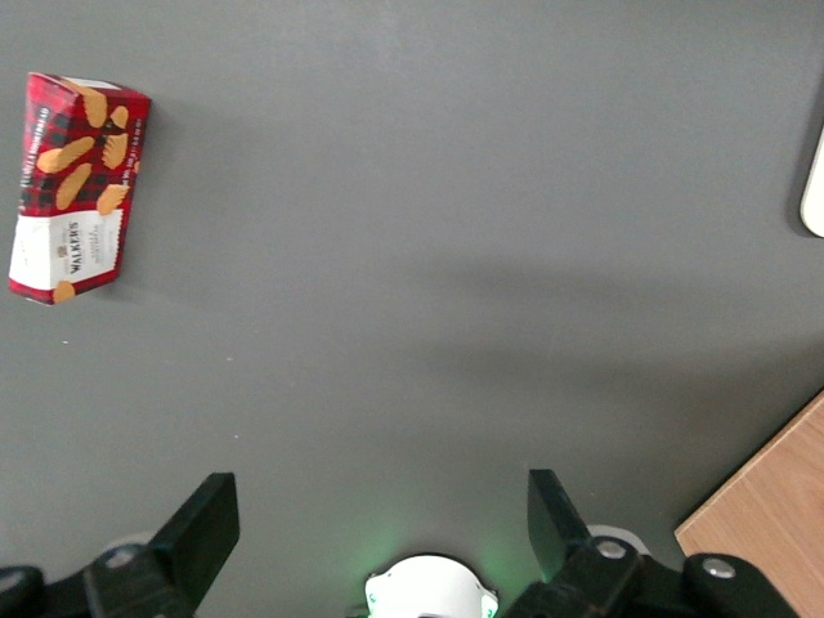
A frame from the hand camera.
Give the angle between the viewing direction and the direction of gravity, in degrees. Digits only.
21
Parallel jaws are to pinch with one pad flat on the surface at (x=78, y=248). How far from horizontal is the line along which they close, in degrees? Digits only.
5
